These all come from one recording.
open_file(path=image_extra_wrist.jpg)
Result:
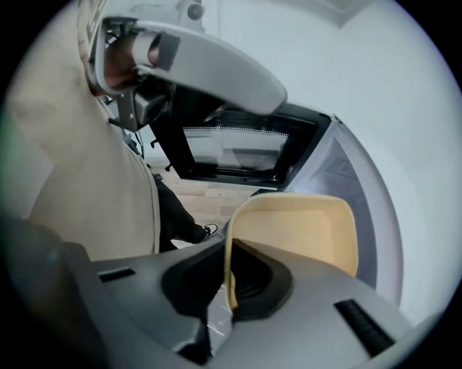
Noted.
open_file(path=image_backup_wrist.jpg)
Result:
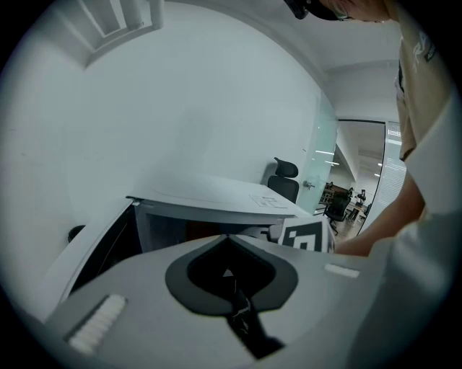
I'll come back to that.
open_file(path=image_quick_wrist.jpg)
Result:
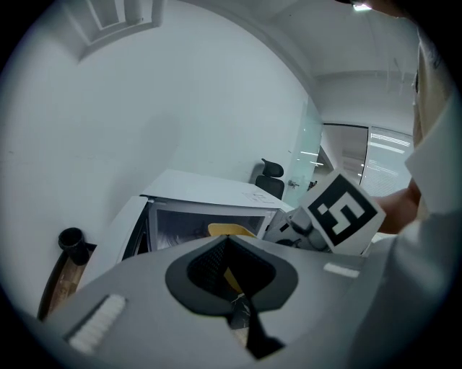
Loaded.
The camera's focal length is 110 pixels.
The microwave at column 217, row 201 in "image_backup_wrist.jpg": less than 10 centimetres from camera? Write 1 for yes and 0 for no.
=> 0
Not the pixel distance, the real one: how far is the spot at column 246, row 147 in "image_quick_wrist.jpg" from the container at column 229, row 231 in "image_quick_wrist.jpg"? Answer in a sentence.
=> The spot at column 246, row 147 in "image_quick_wrist.jpg" and the container at column 229, row 231 in "image_quick_wrist.jpg" are 86.3 centimetres apart.
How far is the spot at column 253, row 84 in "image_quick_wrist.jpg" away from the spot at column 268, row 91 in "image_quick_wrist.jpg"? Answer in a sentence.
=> Measured point to point, the spot at column 253, row 84 in "image_quick_wrist.jpg" and the spot at column 268, row 91 in "image_quick_wrist.jpg" are 20.7 centimetres apart.
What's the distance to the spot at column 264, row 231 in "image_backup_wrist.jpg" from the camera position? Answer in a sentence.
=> The spot at column 264, row 231 in "image_backup_wrist.jpg" lies at roughly 19.4 centimetres from the camera.
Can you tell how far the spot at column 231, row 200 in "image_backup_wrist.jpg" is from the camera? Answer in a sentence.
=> The distance between the lens and the spot at column 231, row 200 in "image_backup_wrist.jpg" is 23.5 centimetres.
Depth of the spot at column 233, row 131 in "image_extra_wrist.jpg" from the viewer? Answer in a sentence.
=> The camera sees the spot at column 233, row 131 in "image_extra_wrist.jpg" at a depth of 19.7 centimetres.
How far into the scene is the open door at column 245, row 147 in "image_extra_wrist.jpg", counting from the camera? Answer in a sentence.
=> From the lens, the open door at column 245, row 147 in "image_extra_wrist.jpg" is about 23.2 centimetres away.
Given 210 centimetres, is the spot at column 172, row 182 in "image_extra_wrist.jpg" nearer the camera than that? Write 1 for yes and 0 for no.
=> 1
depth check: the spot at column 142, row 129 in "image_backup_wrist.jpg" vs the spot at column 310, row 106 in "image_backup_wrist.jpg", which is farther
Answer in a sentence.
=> Looking at the spot at column 142, row 129 in "image_backup_wrist.jpg" and the spot at column 310, row 106 in "image_backup_wrist.jpg", the one further back is the spot at column 310, row 106 in "image_backup_wrist.jpg".
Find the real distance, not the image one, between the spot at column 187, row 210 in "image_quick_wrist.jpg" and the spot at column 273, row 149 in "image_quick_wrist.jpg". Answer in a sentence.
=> distance from the spot at column 187, row 210 in "image_quick_wrist.jpg" to the spot at column 273, row 149 in "image_quick_wrist.jpg" is roughly 119.1 centimetres
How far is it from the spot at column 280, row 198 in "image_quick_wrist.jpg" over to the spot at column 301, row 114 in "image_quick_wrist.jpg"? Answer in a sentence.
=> The Euclidean distance from the spot at column 280, row 198 in "image_quick_wrist.jpg" to the spot at column 301, row 114 in "image_quick_wrist.jpg" measures 127.3 centimetres.
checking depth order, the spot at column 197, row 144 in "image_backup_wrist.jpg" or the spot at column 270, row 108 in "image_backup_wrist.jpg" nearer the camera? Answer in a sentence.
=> Weighing the spot at column 197, row 144 in "image_backup_wrist.jpg" against the spot at column 270, row 108 in "image_backup_wrist.jpg" for camera distance, the nearer is the spot at column 197, row 144 in "image_backup_wrist.jpg".
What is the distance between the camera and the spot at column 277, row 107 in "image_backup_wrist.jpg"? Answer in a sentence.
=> The spot at column 277, row 107 in "image_backup_wrist.jpg" appears at a camera distance of 86.8 centimetres.
